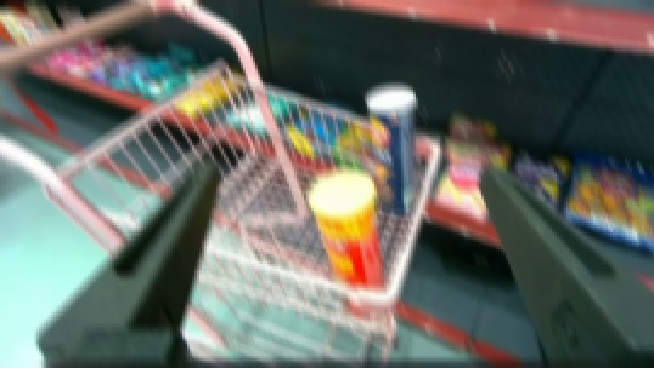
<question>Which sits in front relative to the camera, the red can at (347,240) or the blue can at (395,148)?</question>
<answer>the red can</answer>
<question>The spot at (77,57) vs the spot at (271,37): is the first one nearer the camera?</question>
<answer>no</answer>
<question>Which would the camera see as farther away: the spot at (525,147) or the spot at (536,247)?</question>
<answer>the spot at (525,147)</answer>
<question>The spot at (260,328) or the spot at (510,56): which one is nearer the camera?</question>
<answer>the spot at (510,56)</answer>
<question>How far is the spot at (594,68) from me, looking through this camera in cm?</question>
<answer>69.0 cm</answer>
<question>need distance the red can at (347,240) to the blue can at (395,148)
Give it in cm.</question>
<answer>20.2 cm</answer>
